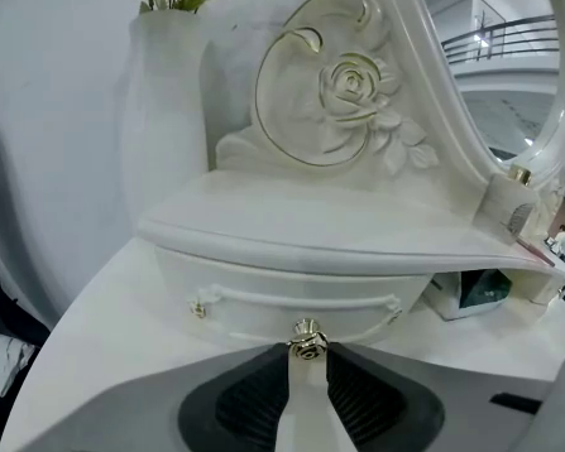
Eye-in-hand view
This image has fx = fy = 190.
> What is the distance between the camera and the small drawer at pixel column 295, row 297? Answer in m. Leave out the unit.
0.101
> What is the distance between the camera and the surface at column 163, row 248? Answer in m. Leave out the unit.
0.094
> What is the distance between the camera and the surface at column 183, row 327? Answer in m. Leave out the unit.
0.142
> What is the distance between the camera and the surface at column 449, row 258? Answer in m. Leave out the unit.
0.095
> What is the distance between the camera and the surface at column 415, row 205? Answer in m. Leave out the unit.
0.206
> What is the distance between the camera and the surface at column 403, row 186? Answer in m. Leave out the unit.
0.206
